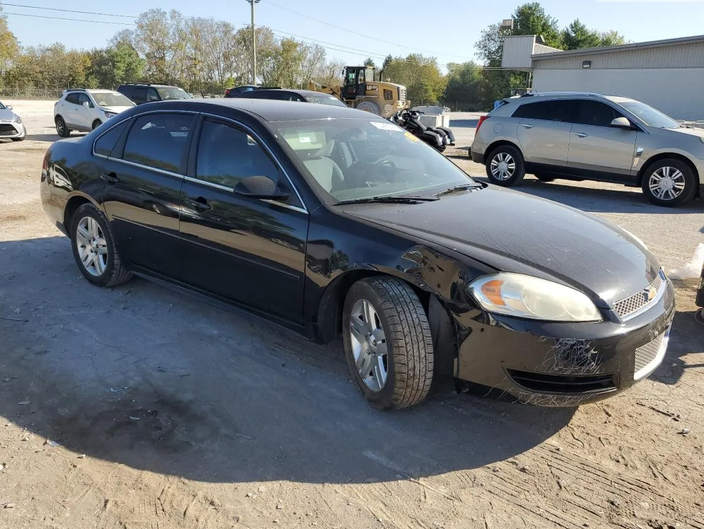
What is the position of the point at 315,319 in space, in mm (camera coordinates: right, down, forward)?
(-215, 324, 3502)

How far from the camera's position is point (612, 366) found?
2.84 meters

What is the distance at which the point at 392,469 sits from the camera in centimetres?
284

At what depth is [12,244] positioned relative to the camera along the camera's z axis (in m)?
6.50

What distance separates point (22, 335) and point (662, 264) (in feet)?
19.3

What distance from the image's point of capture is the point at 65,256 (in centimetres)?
611

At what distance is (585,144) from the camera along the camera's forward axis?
33.6 feet

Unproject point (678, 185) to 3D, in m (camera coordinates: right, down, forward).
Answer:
(5.22, -1.27, 9.49)

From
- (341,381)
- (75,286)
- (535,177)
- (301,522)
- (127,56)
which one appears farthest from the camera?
(127,56)

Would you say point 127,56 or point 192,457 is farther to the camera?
point 127,56

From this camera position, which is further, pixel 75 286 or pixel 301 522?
pixel 75 286

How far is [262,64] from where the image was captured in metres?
60.4

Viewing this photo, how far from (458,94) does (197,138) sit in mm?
72657

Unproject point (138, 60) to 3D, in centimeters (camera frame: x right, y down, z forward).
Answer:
(-2225, -2125, 6182)

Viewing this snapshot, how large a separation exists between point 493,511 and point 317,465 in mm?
835

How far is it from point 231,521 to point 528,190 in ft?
32.1

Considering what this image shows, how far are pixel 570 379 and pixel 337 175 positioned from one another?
6.06ft

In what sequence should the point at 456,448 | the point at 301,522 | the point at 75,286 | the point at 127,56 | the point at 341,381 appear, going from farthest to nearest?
the point at 127,56, the point at 75,286, the point at 341,381, the point at 456,448, the point at 301,522

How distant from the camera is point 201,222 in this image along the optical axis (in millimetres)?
4033

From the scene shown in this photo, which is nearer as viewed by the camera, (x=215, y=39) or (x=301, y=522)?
(x=301, y=522)

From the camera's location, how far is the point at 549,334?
108 inches

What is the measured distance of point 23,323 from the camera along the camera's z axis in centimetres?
441

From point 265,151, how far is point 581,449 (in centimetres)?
251
